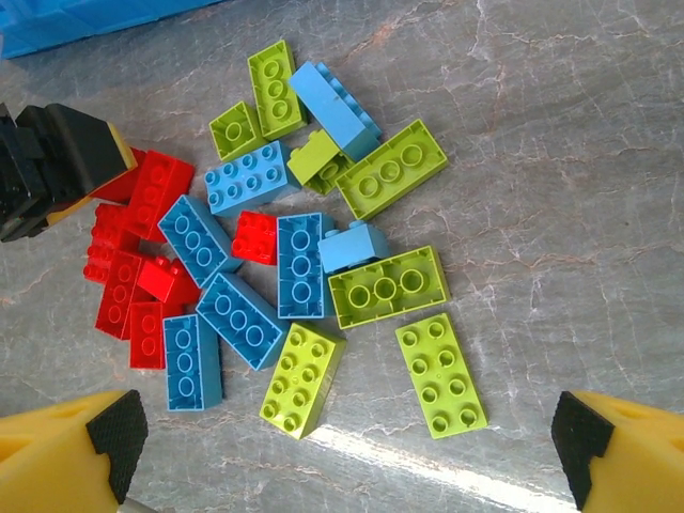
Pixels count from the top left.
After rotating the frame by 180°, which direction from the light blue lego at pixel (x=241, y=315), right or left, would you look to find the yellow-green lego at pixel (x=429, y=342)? left
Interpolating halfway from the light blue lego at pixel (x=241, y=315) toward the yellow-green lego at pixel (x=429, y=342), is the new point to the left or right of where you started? right
